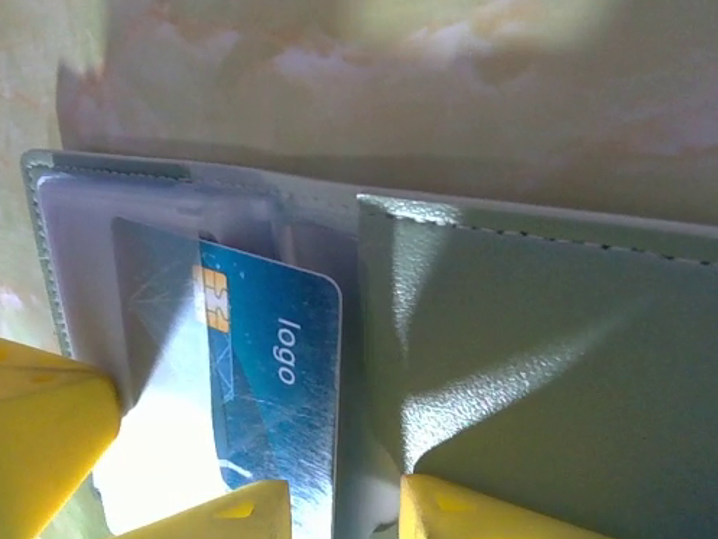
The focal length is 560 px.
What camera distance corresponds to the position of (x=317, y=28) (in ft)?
0.274

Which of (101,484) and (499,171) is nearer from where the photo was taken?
(499,171)

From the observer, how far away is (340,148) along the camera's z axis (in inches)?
3.41

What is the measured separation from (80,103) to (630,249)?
119mm

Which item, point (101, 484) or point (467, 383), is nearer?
point (467, 383)

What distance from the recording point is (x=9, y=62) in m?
0.141

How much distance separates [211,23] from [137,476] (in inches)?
4.02

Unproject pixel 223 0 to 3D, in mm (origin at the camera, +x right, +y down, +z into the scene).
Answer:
(-23, -44, 93)

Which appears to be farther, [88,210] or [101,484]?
[101,484]

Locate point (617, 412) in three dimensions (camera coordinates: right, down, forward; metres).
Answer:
(0.031, 0.017, 0.068)

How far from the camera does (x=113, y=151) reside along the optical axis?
124mm

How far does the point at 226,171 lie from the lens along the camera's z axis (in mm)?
102

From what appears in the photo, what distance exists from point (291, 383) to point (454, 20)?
5.8cm

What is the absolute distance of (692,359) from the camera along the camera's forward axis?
6.2cm

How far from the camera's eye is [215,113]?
0.101 meters

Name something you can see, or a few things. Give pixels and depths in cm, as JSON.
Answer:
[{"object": "blue card", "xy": [282, 369], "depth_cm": 9.1}]

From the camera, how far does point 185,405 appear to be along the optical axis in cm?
11.0

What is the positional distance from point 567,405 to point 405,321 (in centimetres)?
2.4
